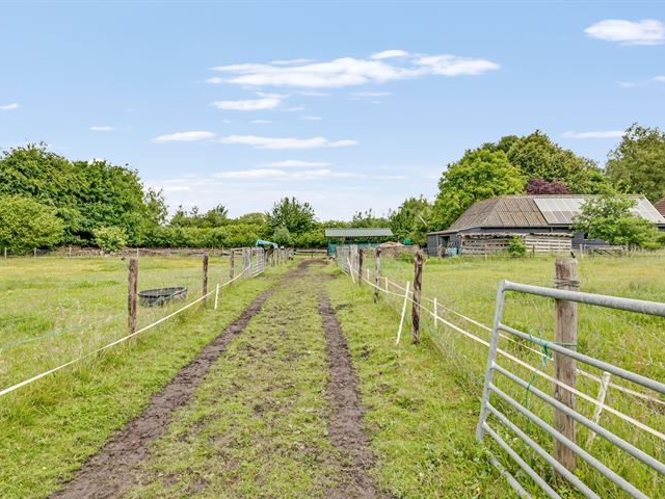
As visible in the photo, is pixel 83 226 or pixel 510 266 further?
pixel 83 226

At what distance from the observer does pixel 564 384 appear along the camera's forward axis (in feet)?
9.34

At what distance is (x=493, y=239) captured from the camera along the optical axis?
35159 millimetres

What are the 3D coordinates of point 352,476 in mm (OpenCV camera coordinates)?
(166, 1862, 3534)

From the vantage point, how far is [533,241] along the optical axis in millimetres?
34017

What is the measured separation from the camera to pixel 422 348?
700cm

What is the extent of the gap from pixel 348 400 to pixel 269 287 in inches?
489

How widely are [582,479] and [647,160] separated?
7047 centimetres

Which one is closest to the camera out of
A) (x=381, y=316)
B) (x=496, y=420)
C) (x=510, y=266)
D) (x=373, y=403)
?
(x=496, y=420)

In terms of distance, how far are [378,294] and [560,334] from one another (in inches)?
371

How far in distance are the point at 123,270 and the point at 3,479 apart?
26410 millimetres

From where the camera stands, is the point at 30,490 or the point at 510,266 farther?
the point at 510,266

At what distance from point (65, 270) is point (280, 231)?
28.0 meters

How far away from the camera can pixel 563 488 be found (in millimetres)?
2847

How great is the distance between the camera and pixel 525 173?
5610 centimetres

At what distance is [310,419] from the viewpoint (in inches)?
182

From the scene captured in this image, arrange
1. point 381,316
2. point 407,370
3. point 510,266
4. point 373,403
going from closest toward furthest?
point 373,403, point 407,370, point 381,316, point 510,266

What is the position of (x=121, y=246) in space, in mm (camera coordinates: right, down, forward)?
(-24924, -295, 50658)

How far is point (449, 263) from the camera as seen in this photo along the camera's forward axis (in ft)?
93.6

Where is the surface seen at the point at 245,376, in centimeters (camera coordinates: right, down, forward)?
(-122, 179, 606)

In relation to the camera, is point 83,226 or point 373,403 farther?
point 83,226

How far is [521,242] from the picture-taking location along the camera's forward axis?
31412 mm

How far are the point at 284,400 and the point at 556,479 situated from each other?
9.99 ft
